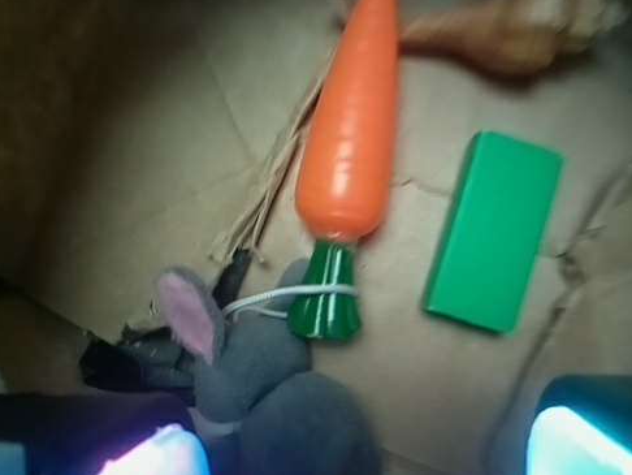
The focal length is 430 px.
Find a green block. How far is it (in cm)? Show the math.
Location: (494, 229)
Opposite edges: (465, 323), (521, 141)
Apparent size = sqrt((521 - 465)**2 + (323 - 141)**2) = 190 px
Physical size ~ 6.2 cm
Depth = focal length * physical size / apparent size = 430 * 6.2 / 190 = 14.0 cm
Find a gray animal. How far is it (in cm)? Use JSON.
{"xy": [271, 400], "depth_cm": 12.0}
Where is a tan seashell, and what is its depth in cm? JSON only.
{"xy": [511, 27], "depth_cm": 13.5}
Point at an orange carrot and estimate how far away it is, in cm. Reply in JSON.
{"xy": [353, 112], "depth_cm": 13.3}
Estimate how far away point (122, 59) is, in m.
0.161
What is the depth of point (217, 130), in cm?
15.8
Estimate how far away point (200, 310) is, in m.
0.114
